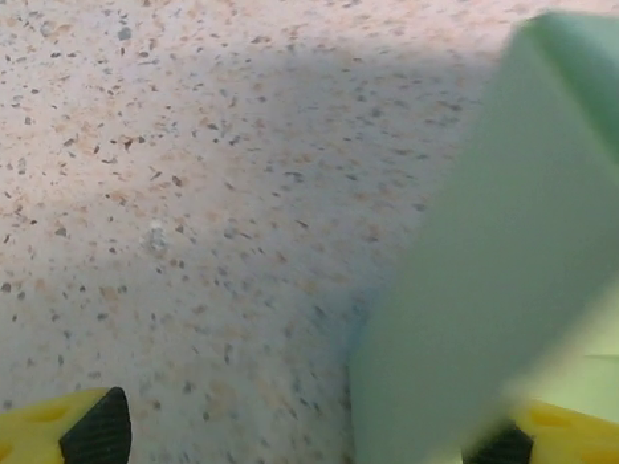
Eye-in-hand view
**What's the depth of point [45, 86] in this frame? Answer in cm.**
15.2 centimeters

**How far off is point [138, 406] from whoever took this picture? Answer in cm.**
13.0 centimeters

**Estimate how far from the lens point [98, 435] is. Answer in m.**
0.079 meters

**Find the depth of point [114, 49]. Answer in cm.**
16.0 centimeters

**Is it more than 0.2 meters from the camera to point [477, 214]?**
no

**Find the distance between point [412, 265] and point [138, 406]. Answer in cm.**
7.9 centimeters

